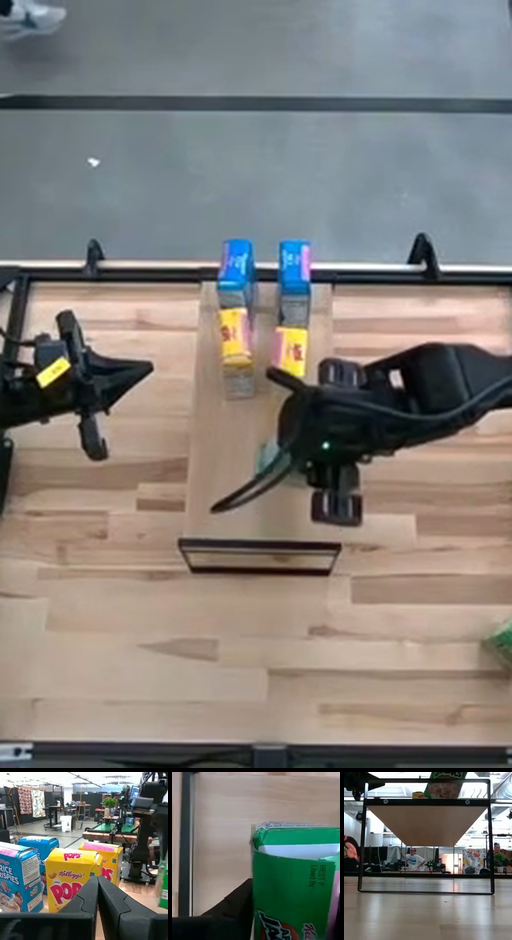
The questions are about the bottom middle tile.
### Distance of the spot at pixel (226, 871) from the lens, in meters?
The spot at pixel (226, 871) sits about 0.213 meters away.

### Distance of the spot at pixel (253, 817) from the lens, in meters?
The spot at pixel (253, 817) sits about 0.222 meters away.

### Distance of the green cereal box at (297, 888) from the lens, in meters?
The green cereal box at (297, 888) sits about 0.061 meters away.

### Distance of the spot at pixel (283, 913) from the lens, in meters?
The spot at pixel (283, 913) sits about 0.066 meters away.

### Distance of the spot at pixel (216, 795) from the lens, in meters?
The spot at pixel (216, 795) sits about 0.224 meters away.

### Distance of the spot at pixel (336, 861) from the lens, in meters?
The spot at pixel (336, 861) sits about 0.058 meters away.

